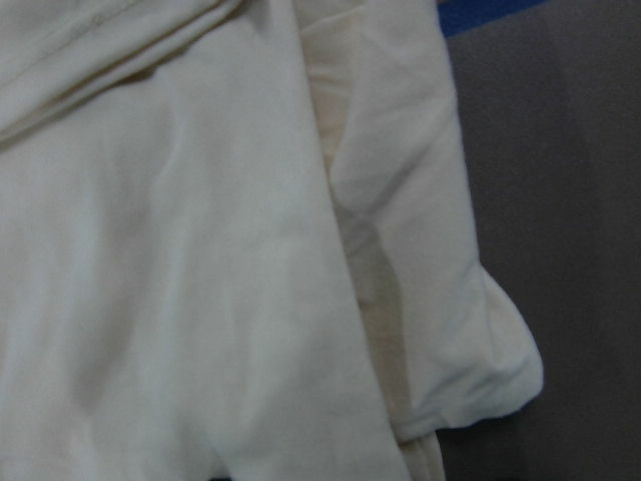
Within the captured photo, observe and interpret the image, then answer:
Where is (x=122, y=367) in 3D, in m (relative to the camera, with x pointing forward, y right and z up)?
(0.162, -0.070, -0.045)

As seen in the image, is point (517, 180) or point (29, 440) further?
point (29, 440)

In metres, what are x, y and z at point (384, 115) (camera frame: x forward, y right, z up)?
(0.119, 0.016, 0.032)

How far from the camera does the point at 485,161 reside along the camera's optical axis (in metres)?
0.140

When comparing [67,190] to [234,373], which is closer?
[234,373]

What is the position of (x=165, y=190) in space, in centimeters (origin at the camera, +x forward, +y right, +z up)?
(15.6, -5.2, 1.6)

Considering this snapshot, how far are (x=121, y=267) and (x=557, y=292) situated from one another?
0.143 metres

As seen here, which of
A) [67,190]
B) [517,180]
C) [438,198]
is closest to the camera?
[438,198]

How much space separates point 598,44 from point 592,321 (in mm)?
80

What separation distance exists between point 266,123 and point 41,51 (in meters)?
0.087

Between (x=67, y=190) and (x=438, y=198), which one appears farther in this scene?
(x=67, y=190)

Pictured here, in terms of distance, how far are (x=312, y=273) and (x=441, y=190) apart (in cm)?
4.4

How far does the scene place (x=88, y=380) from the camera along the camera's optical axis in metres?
0.166

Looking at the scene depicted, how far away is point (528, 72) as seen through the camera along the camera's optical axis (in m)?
0.136

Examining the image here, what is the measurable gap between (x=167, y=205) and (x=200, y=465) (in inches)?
3.40

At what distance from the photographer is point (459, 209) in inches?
4.62

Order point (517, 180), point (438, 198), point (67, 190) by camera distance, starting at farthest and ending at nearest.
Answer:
1. point (67, 190)
2. point (517, 180)
3. point (438, 198)

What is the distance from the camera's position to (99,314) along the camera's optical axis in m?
0.166

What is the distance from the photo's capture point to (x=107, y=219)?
16.5 cm

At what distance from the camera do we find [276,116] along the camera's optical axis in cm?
13.9

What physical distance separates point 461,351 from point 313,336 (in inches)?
1.63

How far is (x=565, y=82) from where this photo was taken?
134mm

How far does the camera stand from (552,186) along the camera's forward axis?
5.39 inches
